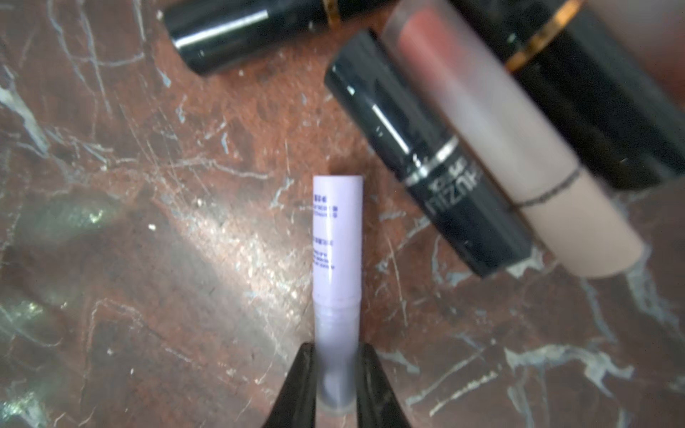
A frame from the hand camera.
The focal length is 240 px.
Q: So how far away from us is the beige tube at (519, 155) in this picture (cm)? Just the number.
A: 6.6
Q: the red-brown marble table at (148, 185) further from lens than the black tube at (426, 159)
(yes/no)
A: Yes.
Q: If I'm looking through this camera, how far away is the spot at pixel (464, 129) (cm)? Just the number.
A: 7.0
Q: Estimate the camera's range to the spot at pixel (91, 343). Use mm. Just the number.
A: 119
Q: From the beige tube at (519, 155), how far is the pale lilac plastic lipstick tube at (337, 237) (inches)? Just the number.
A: 2.2
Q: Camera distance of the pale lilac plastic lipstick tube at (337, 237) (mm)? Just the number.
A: 76
